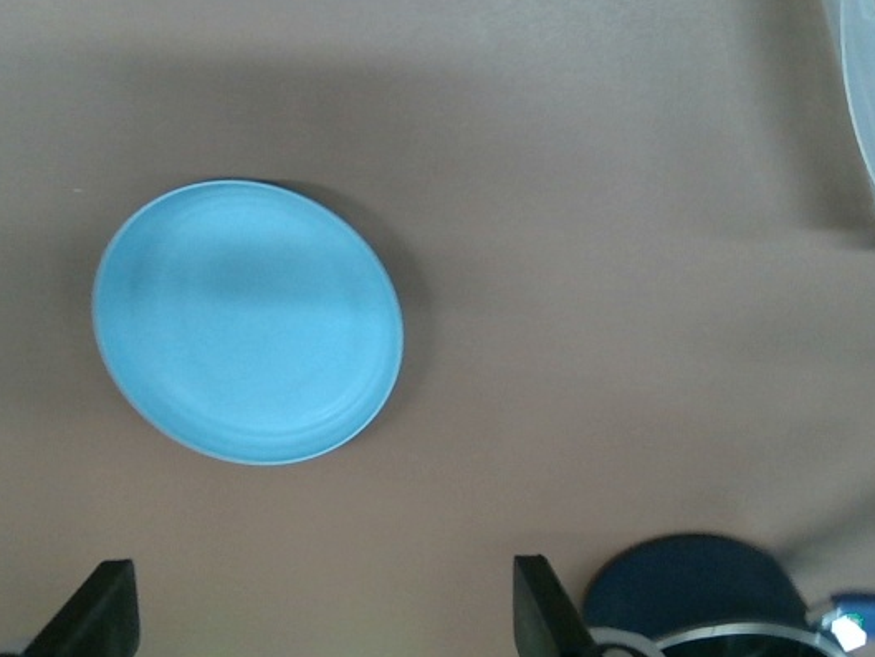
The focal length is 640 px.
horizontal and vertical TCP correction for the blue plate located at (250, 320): 67 millimeters to the left, 36 millimeters up
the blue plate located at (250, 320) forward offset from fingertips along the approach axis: 277 millimeters
